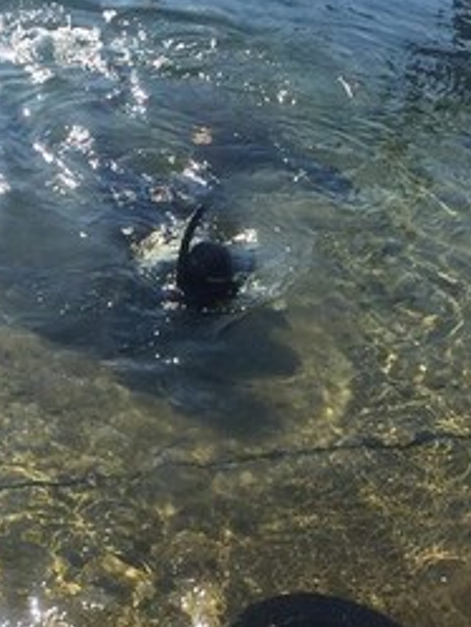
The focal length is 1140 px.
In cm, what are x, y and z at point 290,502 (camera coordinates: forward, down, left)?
(759, 127, -37)

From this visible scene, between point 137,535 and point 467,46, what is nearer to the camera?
point 137,535

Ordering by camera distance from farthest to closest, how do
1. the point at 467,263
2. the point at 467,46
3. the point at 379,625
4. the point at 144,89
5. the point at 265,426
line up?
1. the point at 467,46
2. the point at 144,89
3. the point at 467,263
4. the point at 265,426
5. the point at 379,625

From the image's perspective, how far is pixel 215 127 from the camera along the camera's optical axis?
11680mm

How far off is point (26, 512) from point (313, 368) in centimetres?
263

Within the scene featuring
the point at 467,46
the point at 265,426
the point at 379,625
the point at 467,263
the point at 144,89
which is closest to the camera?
the point at 379,625

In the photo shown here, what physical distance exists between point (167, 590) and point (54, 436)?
4.97ft

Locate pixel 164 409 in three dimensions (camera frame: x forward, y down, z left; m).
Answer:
(8.18, 0.69, 0.51)

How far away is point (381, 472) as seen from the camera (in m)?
7.96

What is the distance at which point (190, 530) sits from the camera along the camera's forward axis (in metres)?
7.27

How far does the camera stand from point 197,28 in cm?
1360

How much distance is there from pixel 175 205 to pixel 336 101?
3073 millimetres

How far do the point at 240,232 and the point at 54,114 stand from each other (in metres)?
2.60

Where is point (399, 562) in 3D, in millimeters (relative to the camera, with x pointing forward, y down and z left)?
(7294, 1613, -1058)

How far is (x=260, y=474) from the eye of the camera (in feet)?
25.4

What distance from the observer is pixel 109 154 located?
10.9 metres

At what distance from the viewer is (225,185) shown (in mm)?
10807

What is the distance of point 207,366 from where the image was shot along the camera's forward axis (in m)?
8.62

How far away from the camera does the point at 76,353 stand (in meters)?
8.53

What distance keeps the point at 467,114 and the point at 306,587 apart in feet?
24.0

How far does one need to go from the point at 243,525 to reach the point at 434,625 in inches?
53.7

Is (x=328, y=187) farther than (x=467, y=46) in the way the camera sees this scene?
No

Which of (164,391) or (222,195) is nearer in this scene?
(164,391)
